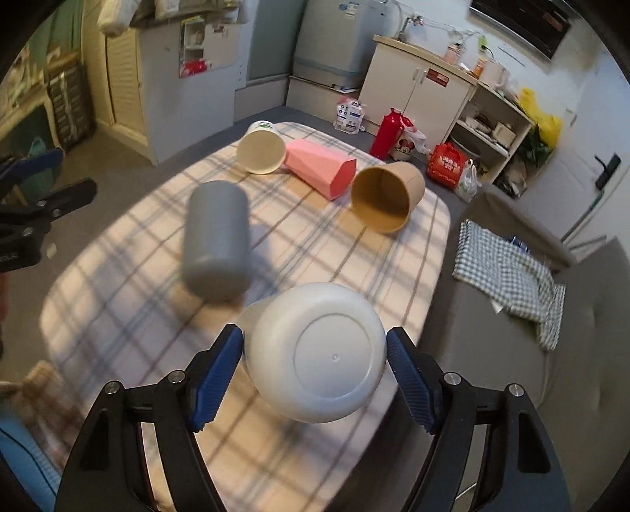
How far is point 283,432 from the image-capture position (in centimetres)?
17.2

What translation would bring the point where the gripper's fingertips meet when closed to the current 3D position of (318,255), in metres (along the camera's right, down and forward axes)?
(0.003, -0.047, 0.152)

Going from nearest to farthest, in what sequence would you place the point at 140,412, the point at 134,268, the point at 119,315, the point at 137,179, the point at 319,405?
1. the point at 140,412
2. the point at 319,405
3. the point at 119,315
4. the point at 134,268
5. the point at 137,179

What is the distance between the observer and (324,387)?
92 millimetres

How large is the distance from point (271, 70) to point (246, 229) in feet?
5.933

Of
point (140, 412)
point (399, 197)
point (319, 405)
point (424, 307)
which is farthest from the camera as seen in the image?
point (399, 197)

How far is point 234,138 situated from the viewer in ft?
4.201

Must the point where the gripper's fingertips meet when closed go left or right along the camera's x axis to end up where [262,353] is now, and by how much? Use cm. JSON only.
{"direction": "left", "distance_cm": 2.2}

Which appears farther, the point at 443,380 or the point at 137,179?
the point at 137,179

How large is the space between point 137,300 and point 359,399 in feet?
0.766

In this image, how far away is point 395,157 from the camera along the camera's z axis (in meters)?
1.462

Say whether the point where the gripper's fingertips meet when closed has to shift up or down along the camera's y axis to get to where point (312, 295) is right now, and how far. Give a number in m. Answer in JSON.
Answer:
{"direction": "up", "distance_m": 0.023}

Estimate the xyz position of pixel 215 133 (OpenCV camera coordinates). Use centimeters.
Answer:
(-62.7, -82.9, 128.1)

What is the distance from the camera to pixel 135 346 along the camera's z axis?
179 millimetres

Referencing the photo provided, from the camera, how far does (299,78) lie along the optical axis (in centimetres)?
147.7

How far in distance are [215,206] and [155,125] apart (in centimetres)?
115.2

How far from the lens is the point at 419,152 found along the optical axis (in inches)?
54.53

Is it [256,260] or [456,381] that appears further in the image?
[256,260]

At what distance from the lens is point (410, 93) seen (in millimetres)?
1261

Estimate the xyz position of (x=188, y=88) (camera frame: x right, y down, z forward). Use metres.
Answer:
(-0.650, -0.901, 0.870)

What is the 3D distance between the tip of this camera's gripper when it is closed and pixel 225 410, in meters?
0.126

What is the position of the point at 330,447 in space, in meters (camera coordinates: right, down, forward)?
(0.013, 0.161, 0.170)

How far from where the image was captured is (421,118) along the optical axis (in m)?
1.355

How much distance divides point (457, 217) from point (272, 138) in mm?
1373

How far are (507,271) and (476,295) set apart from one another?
0.180 meters

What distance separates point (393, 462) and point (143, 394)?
1.657 ft

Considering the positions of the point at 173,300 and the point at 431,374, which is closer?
the point at 431,374
